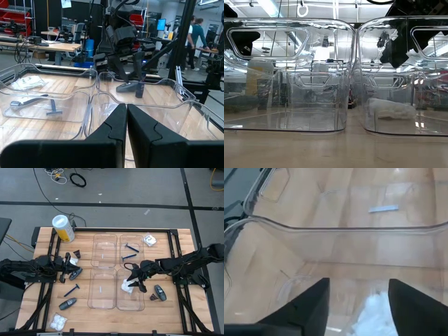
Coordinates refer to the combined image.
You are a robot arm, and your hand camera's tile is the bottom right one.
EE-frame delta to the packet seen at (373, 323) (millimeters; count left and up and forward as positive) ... (-17, -73, 55)
